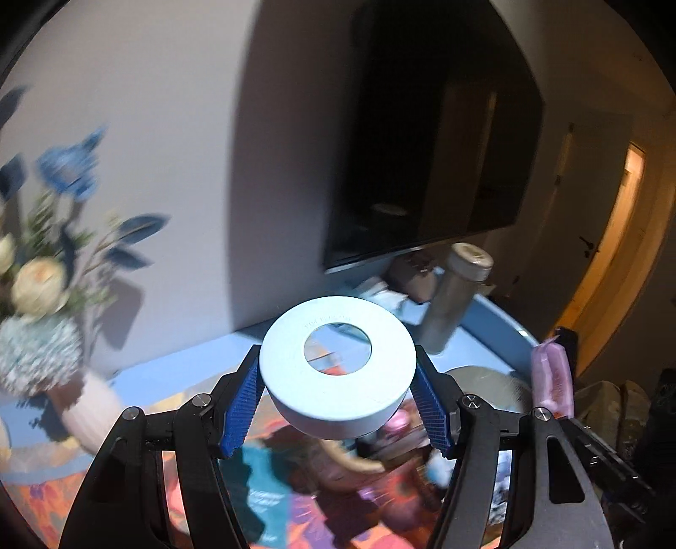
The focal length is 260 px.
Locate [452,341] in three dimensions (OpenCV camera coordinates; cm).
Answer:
(24.1, 12.2, 48.5)

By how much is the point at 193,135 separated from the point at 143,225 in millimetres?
109

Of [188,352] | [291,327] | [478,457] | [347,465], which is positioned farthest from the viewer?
[188,352]

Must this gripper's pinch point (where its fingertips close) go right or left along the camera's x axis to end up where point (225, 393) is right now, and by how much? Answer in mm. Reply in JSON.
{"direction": "left", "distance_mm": 38}

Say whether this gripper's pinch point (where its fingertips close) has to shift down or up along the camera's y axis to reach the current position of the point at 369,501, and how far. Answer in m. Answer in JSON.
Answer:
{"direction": "down", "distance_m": 0.219}

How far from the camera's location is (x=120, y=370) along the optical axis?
287 millimetres

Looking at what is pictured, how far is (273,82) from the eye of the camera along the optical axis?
0.229m

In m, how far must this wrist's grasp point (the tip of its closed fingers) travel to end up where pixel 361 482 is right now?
0.163

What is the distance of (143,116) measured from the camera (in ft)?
0.539

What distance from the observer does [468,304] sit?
1.278 ft

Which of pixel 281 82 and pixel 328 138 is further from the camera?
pixel 328 138

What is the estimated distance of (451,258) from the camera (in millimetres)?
367

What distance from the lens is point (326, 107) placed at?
0.289 meters

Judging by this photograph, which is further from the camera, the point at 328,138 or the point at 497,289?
the point at 497,289

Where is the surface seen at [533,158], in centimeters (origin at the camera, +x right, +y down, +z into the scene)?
(74.8, -46.7, 67.7)

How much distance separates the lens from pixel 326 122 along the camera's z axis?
0.998 feet

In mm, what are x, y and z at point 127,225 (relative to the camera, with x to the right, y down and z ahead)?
(-204, -56, 191)

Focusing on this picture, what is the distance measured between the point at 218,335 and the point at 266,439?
0.646 feet

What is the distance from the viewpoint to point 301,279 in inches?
17.66

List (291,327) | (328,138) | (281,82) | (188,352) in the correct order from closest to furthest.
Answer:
(291,327), (281,82), (328,138), (188,352)

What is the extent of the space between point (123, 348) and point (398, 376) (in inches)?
15.35

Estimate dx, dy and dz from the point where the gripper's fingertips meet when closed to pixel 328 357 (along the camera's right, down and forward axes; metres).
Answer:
(-0.010, 0.081, 0.256)

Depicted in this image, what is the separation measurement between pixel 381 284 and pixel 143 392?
1.412 ft

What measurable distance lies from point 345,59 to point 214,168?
22.8 centimetres

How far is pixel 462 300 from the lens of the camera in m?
0.380

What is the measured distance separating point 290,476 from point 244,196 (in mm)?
341

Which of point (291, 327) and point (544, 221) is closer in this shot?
point (291, 327)
